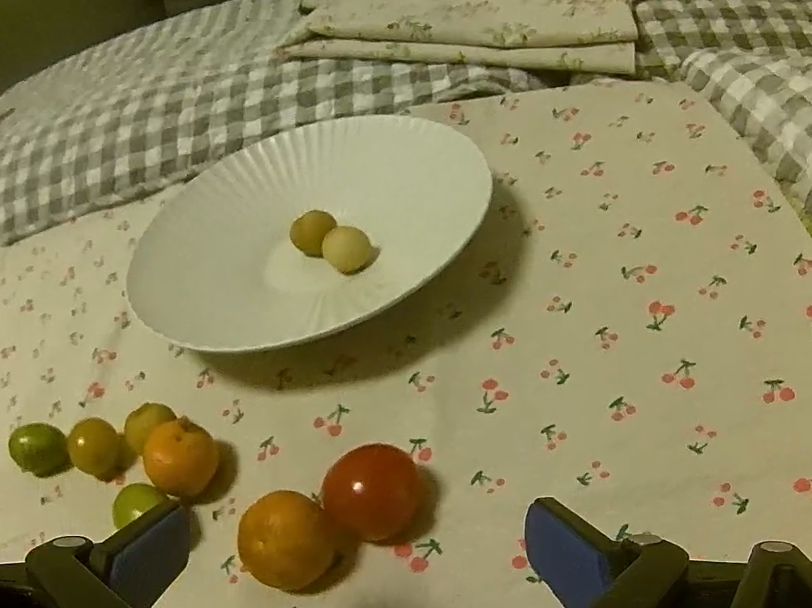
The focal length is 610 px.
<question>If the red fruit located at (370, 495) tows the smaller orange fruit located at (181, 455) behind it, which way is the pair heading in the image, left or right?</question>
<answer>Right</answer>
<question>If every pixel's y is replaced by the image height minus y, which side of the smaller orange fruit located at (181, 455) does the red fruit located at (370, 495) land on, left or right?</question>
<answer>Right</answer>
